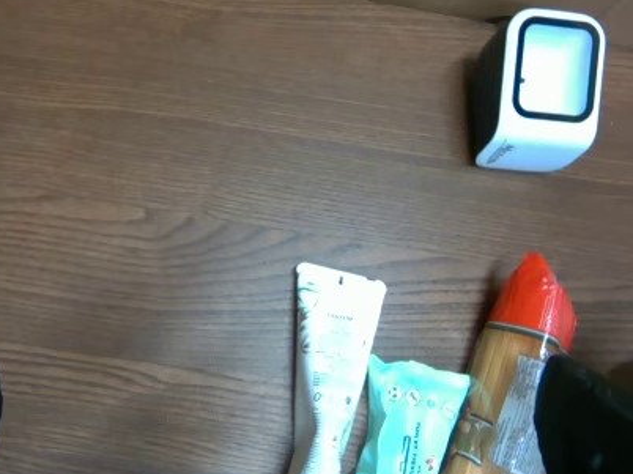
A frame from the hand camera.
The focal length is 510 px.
In which lateral direction, left or right, does the white printed tube sit relative to the gripper? right
Estimate how much forward motion is left before the fingertips draw level with the white printed tube. 0.27 m
